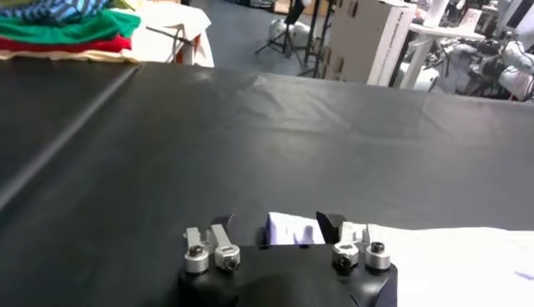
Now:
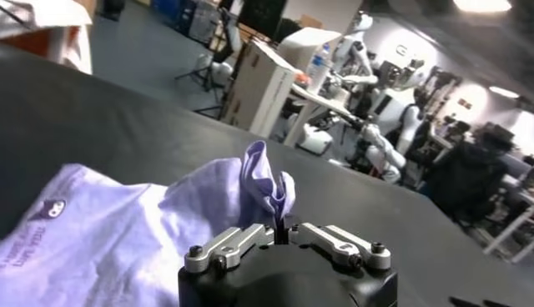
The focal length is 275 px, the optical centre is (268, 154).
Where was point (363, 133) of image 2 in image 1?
[500, 56]
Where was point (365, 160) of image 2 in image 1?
[496, 88]
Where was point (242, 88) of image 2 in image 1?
[342, 43]
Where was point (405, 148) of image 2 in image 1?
out of view
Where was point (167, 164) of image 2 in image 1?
[401, 145]
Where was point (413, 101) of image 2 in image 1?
out of view
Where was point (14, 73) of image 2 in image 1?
[230, 89]
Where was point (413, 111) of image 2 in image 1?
out of view
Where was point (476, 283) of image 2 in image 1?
out of view
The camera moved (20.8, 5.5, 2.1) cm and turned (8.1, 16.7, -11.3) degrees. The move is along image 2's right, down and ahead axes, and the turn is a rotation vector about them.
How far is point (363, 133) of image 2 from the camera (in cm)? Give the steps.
In image 1: (500, 56)
Lens distortion: small
Without the rotation = (500, 56) rotated by (-8.1, -16.7, 11.3) degrees = (392, 141)
Disparity in x = 392 - 363 = 29 px
Pixels from centre = 392 - 268 = 124 px
Depth = (focal length * move right - pixels from centre * move ahead) / disparity = (275 * 20.8 - 124 * 2.1) / 29 = (5720 - 260.4) / 29 = 5459.6 / 29 = 188.3 cm
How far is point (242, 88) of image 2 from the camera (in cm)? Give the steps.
In image 1: (342, 43)
Lens distortion: small
Without the rotation = (342, 43) rotated by (-8.1, -16.7, 11.3) degrees = (274, 97)
Disparity in x = 274 - 242 = 32 px
Pixels from centre = 274 - 268 = 6 px
Depth = (focal length * move right - pixels from centre * move ahead) / disparity = (275 * 20.8 - 6 * 2.1) / 32 = (5720 - 12.6) / 32 = 5707.4 / 32 = 178.4 cm
